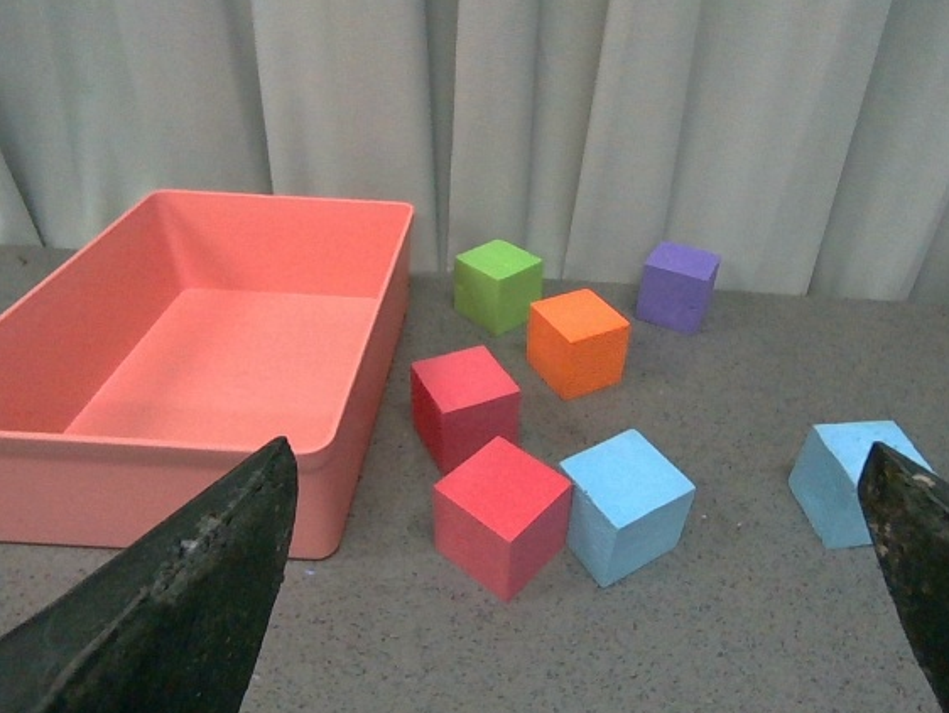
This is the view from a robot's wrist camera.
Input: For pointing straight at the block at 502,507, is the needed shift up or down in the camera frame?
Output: That's a move down.
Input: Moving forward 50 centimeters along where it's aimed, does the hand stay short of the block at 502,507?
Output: nope
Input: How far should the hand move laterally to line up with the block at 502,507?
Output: Probably 1.5 centimeters left.
